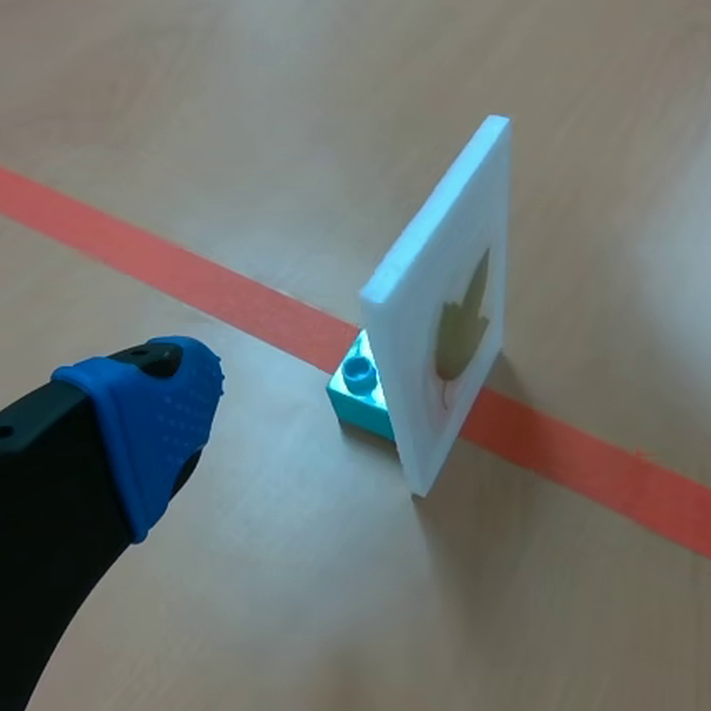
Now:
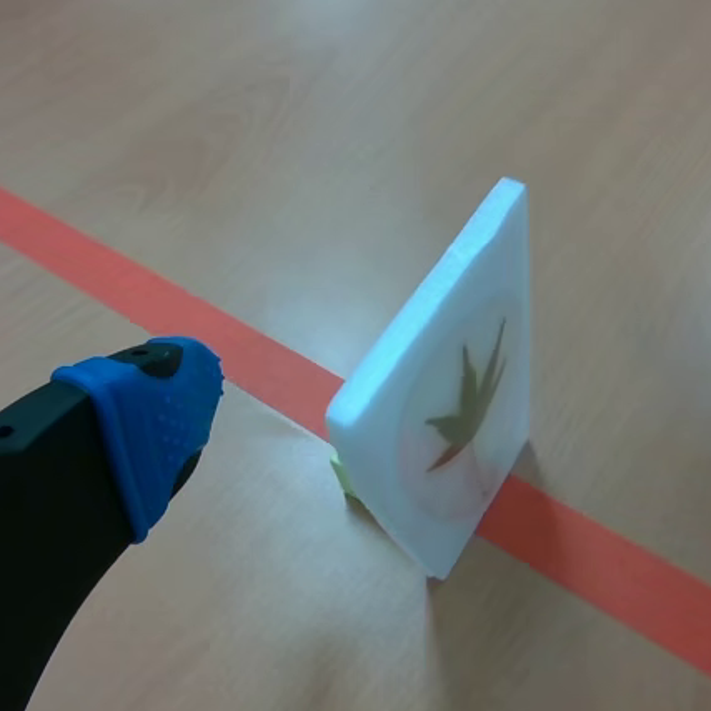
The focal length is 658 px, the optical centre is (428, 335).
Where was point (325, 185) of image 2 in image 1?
[226, 118]
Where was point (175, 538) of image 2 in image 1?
hidden
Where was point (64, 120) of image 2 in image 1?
out of view
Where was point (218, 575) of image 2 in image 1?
hidden
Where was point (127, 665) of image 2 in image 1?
hidden
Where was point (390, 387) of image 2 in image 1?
moved
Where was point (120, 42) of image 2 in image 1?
out of view
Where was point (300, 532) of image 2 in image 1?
hidden
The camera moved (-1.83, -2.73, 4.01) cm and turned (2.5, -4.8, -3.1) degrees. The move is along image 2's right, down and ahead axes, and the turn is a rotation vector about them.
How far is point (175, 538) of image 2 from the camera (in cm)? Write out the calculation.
Match in image 1: hidden, so can't triangulate
Depth by eye ≈ 17.1 cm
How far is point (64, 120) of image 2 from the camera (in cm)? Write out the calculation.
Match in image 1: out of view, so can't triangulate
Depth by eye ≈ 27.4 cm
